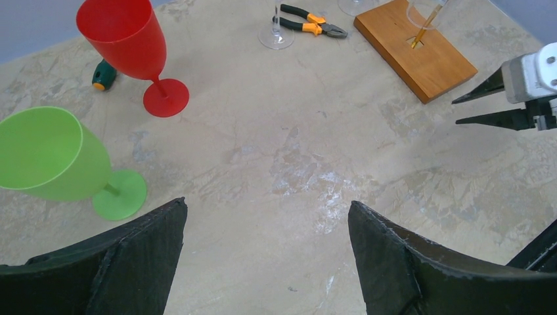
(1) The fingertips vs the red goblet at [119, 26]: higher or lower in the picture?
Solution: In the picture, the fingertips appear lower than the red goblet at [119, 26].
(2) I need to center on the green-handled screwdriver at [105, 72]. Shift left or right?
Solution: Looks like left.
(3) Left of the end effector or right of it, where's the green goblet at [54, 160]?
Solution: Left, that's it.
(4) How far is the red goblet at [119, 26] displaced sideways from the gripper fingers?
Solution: Should be 19.5 cm left.
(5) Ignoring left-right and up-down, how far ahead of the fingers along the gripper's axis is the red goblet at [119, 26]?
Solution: The red goblet at [119, 26] is 27.5 cm ahead.
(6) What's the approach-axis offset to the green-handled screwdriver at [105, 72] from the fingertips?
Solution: 32.8 cm.
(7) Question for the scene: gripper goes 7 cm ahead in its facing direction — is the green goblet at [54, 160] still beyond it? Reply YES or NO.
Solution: YES
